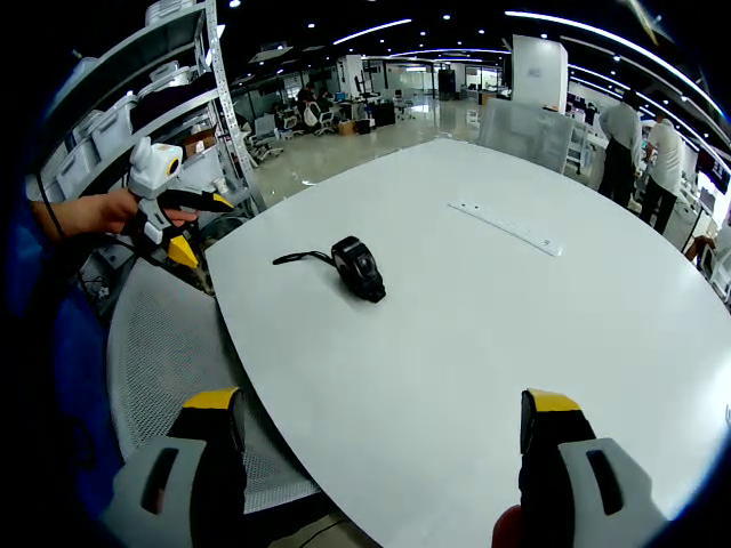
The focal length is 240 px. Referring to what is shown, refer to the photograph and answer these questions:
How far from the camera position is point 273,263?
0.50 meters

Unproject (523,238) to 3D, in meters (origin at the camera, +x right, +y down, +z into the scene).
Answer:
(0.323, -0.092, 0.451)

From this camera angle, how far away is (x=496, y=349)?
0.30 metres

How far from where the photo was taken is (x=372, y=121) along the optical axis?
408.9 cm

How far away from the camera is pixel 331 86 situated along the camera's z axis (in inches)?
173.30

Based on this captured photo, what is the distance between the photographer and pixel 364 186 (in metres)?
0.69

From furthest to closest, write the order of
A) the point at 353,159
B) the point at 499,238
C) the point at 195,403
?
the point at 353,159 → the point at 499,238 → the point at 195,403

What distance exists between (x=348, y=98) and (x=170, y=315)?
554.4 cm

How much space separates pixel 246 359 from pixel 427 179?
0.67m

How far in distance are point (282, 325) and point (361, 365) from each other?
6.09 inches

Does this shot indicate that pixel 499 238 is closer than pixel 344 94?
Yes

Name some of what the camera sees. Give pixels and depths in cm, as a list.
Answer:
- tape measure (359, 268): 36.8 cm

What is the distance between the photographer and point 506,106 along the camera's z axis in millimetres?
791

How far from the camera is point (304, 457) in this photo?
0.764 feet

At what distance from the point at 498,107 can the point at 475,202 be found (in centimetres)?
75.1

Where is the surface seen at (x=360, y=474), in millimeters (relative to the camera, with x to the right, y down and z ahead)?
(-17, 226, 215)

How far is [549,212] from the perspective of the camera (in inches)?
20.06

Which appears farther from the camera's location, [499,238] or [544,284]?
[499,238]
